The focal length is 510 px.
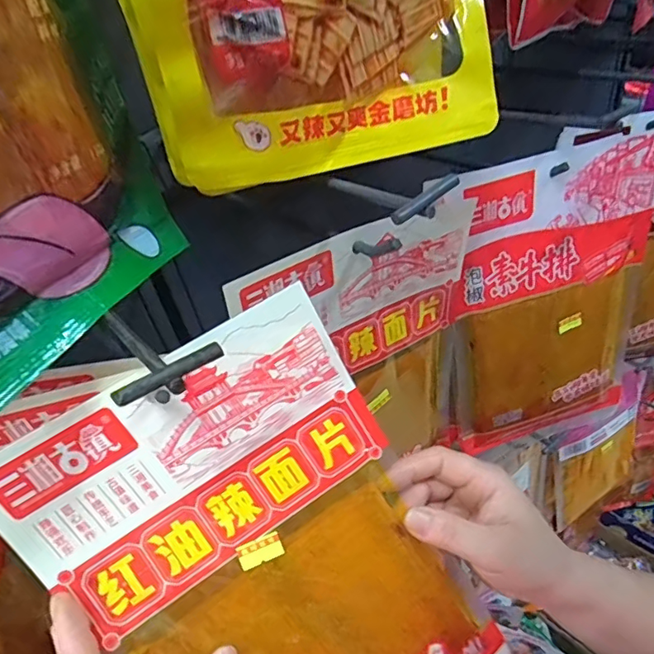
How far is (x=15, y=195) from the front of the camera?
0.715 ft

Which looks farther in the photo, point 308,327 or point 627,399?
point 627,399

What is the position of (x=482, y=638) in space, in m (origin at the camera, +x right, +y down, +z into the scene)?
(0.095, 0.190, 0.280)

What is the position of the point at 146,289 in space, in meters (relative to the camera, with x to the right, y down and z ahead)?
(-0.178, -0.033, 0.556)

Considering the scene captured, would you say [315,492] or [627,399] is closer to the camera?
[315,492]

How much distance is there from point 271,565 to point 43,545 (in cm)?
10.5

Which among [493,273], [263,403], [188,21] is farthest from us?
[493,273]

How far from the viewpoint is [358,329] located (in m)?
0.352

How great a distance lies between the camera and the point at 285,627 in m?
0.255

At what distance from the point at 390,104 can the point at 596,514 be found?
1013 millimetres

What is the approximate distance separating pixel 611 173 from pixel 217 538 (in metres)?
0.364

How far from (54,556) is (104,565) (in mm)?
22

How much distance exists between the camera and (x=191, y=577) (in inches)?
9.82

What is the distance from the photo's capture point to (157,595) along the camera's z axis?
246 mm

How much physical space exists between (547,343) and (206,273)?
340 mm

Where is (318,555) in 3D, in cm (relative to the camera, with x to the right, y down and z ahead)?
(-0.5, 12.4, 26.4)

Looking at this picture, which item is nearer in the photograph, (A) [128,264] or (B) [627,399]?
(A) [128,264]

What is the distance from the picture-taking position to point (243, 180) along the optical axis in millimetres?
286

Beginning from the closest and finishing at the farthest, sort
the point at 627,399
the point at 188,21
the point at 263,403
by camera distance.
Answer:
1. the point at 188,21
2. the point at 263,403
3. the point at 627,399

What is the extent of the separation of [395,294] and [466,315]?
0.076 meters

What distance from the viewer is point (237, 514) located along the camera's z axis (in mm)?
264

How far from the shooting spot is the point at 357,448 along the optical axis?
0.278 m

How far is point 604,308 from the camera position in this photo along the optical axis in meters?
0.424
